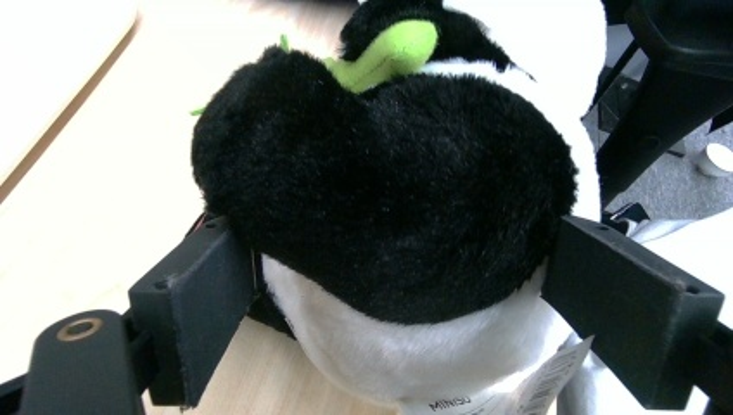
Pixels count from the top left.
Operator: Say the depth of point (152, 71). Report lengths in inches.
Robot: 10.0
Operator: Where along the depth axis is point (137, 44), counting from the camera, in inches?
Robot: 10.3
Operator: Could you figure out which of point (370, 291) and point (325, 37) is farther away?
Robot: point (325, 37)
